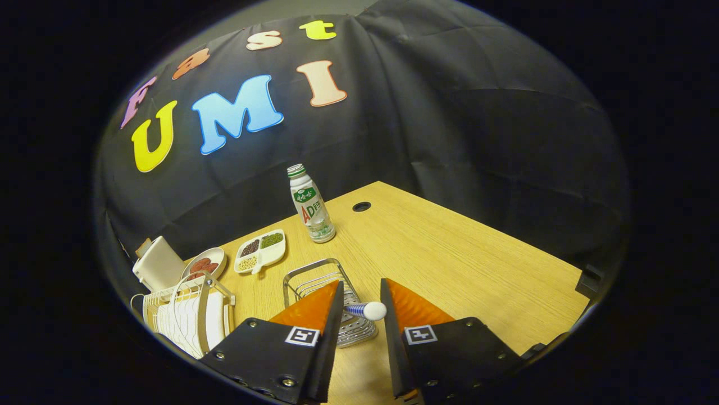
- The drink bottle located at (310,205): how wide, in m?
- Around 0.057 m
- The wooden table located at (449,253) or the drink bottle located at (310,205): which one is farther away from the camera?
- The drink bottle
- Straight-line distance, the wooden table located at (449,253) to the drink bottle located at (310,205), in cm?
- Around 27.2 cm
